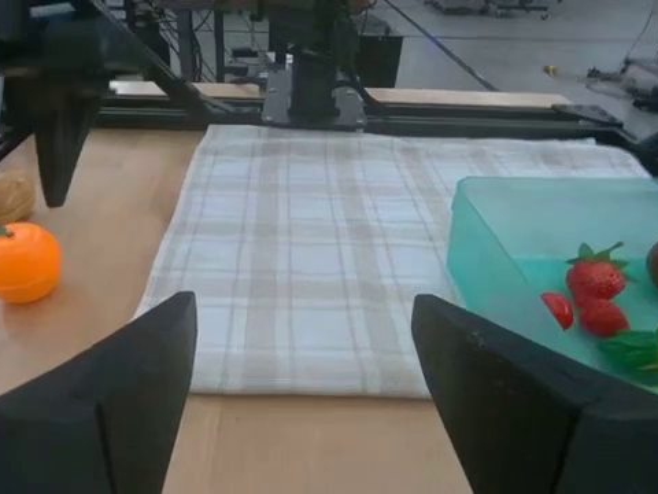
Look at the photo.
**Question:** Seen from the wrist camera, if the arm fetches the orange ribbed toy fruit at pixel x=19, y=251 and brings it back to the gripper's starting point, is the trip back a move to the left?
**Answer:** no

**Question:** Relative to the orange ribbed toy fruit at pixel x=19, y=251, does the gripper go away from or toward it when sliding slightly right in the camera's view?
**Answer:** away from

